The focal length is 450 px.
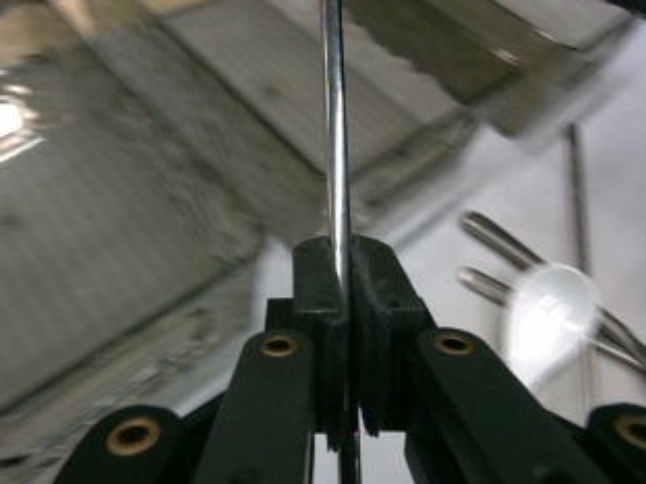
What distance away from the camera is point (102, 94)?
294mm

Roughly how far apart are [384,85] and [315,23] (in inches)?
3.59

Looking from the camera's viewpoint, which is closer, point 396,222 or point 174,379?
point 174,379

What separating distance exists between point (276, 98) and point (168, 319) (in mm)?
218

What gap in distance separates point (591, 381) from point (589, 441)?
0.727ft

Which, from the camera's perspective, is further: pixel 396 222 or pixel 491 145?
pixel 491 145

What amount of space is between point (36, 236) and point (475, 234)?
0.254 metres

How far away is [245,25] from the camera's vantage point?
0.365 metres

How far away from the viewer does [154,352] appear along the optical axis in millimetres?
163

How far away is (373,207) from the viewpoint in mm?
251

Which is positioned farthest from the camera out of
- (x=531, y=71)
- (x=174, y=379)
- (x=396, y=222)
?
(x=531, y=71)

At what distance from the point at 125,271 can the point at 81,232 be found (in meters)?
0.036

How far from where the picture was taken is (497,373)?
65 millimetres

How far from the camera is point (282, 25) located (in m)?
0.372

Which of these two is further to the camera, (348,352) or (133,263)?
(133,263)

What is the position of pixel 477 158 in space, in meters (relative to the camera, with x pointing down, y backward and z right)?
(-0.060, -0.325, 0.110)

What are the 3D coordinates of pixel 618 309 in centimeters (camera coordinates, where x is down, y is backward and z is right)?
(4.0, -27.4, 17.6)

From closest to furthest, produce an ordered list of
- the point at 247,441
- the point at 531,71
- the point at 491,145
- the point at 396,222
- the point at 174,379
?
the point at 247,441
the point at 174,379
the point at 396,222
the point at 531,71
the point at 491,145

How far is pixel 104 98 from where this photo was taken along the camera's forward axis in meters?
0.293

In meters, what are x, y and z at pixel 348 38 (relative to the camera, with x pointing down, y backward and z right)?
(-0.156, -0.344, 0.019)

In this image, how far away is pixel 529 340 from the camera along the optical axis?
0.830ft

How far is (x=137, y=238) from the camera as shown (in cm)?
24.3

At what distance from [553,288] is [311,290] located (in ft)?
0.759
